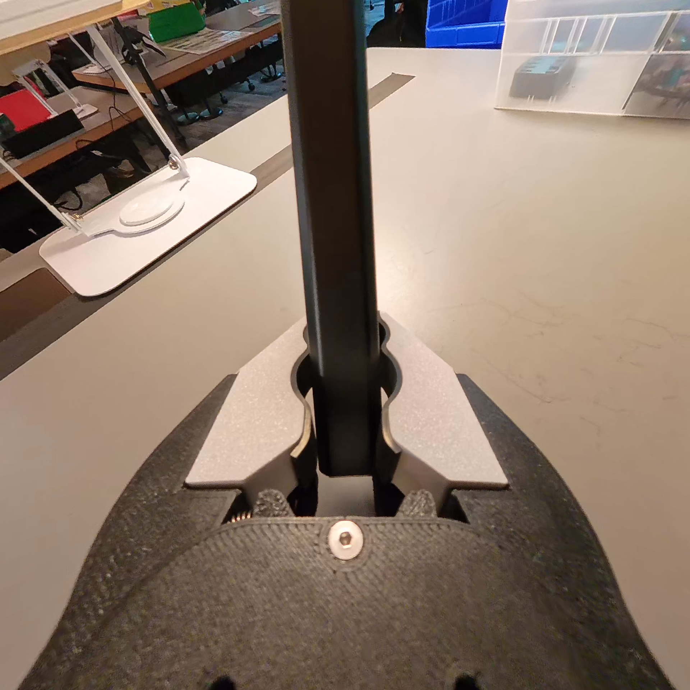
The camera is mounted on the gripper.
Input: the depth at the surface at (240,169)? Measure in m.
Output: 0.378 metres
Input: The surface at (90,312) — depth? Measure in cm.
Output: 26.6 centimetres
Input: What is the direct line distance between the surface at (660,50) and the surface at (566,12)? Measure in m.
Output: 0.092 metres
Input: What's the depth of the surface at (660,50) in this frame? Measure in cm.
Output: 26.6 centimetres
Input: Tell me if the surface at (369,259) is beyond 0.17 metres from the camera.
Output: no
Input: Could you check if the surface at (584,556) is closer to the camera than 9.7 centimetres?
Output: yes
